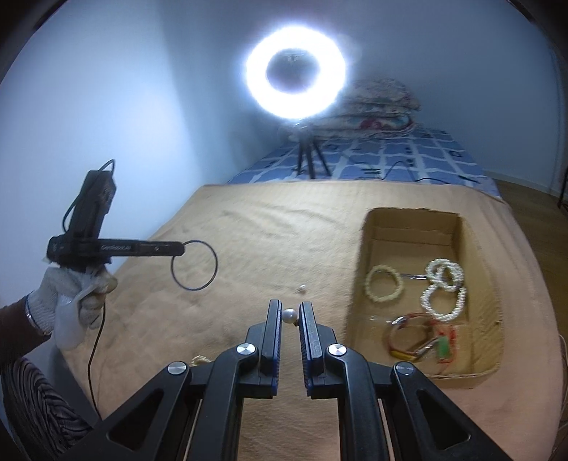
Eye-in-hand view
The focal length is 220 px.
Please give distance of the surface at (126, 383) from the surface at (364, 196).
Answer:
Close to 61.3cm.
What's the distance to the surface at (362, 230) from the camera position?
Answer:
29.6cm or so.
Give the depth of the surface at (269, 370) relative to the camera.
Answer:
It's 6.6cm away.
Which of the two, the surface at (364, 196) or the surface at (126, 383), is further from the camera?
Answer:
The farther one is the surface at (364, 196).
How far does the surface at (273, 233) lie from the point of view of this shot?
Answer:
That's 46.3cm.
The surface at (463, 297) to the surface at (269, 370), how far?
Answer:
28.3cm or so.
